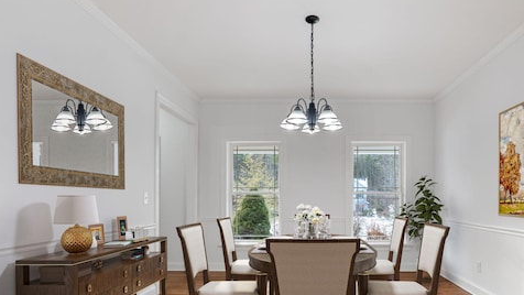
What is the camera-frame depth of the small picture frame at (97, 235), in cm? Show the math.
Opposite edges: (95, 224), (99, 245)
Actual size across the line of sight ≈ 18.9 cm
Size in pixels = sqrt((99 - 95)^2 + (245 - 224)^2) = 21 px
Focal length ≈ 360 px
Distance from the camera = focal length * actual size / size in pixels = 360 * 18.9 / 21 = 324.0 cm
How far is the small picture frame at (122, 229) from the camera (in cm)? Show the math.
Opposite edges: (121, 215), (123, 240)
Actual size across the line of sight ≈ 23.8 cm
Size in pixels = sqrt((123 - 121)^2 + (240 - 215)^2) = 25 px
Distance from the camera = focal length * actual size / size in pixels = 360 * 23.8 / 25 = 342.7 cm
